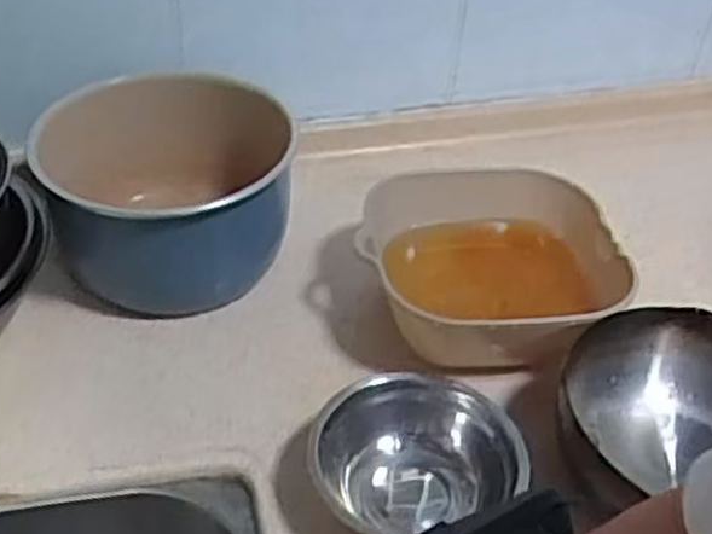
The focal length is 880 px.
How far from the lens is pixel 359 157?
1022 mm

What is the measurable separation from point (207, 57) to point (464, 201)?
33.0 centimetres

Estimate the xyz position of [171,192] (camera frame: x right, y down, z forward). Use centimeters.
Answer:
(-19.3, -7.7, 90.3)

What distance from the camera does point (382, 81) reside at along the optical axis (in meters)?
1.023

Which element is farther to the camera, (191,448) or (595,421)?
(595,421)

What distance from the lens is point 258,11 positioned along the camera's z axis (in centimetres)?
92.9

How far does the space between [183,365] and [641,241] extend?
518 mm

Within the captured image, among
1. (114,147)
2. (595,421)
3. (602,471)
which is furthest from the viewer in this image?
(114,147)

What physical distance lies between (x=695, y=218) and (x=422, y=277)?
0.382 m

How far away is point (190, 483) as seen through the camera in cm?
65.6

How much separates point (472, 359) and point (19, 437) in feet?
1.218

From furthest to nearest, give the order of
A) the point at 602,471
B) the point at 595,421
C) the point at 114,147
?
the point at 114,147 > the point at 595,421 > the point at 602,471

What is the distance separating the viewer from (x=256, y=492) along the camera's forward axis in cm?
64.6

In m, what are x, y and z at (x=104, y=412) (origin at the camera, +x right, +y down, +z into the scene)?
(-0.198, 0.114, 0.678)

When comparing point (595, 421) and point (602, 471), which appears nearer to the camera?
point (602, 471)

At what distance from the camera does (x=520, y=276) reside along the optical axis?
2.731 ft

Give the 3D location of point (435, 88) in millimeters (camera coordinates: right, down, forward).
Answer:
(92, -212, 1059)

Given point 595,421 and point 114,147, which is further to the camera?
point 114,147

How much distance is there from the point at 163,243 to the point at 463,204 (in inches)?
11.44

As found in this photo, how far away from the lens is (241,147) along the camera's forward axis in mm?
882

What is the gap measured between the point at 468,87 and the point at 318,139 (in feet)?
0.661

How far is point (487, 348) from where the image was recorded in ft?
2.482

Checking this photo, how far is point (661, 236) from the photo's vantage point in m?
0.970
